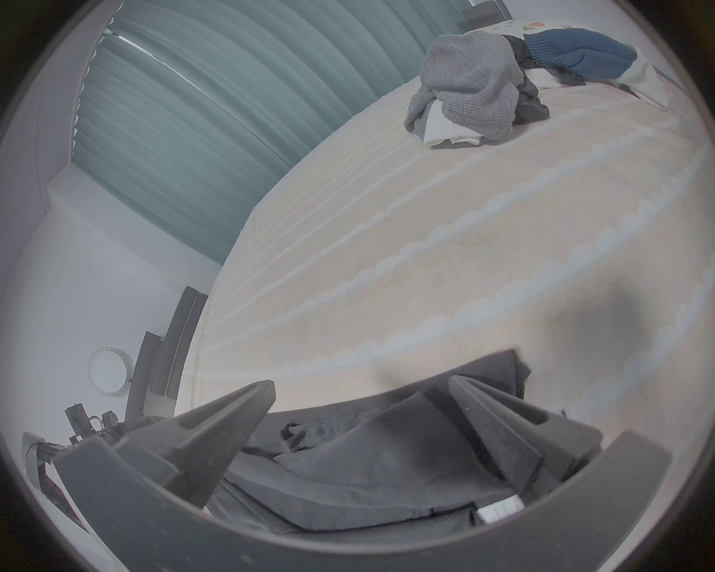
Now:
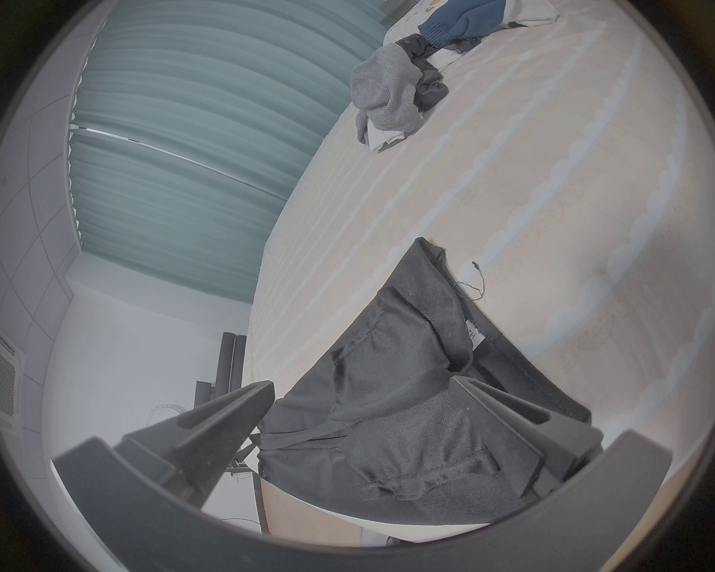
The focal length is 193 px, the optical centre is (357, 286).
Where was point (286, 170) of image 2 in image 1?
[302, 136]
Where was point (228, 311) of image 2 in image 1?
[197, 265]
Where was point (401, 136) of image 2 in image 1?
[475, 141]
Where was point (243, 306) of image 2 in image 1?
[213, 265]
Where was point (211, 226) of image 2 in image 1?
[203, 171]
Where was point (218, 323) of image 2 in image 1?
[183, 276]
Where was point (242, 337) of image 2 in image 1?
[203, 299]
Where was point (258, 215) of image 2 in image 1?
[257, 174]
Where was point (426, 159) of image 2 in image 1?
[517, 189]
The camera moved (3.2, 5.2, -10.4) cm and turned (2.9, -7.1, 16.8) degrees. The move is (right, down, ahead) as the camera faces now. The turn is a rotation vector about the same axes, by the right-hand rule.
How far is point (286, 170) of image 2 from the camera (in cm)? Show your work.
Same point in image 1: (302, 136)
Lens distortion: too large to triangulate
Depth by eye ≈ 130.2 cm
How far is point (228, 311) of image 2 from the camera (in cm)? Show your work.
Same point in image 1: (197, 265)
Lens distortion: too large to triangulate
Depth by eye ≈ 222.0 cm
